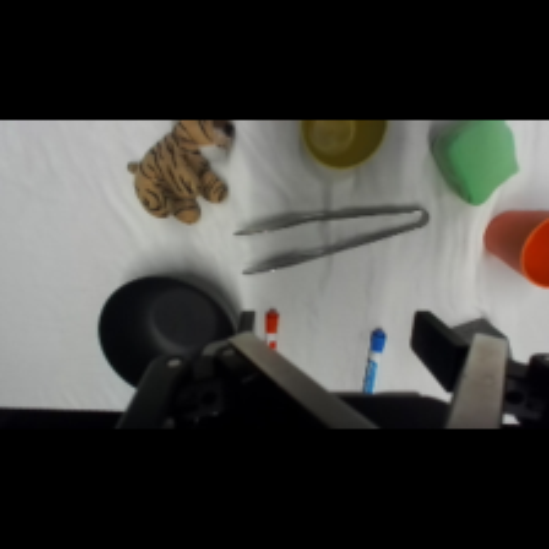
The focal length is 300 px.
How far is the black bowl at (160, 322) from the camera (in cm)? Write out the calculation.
Actual size ≈ 15.0 cm
Edge pixels: (104, 349), (207, 293)
Size in pixels = √((207 - 104)² + (349 - 293)²) = 117 px
Depth = focal length × actual size / size in pixels = 300 × 15.0 / 117 = 38.5 cm
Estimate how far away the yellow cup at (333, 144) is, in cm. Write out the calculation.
Actual size ≈ 8.3 cm
Edge pixels: (305, 144), (381, 144)
Size in pixels = 381 - 305 = 76 px
Depth = focal length × actual size / size in pixels = 300 × 8.3 / 76 = 32.8 cm
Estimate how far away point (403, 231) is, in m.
0.370
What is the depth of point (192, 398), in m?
0.099
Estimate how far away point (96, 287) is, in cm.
41.8
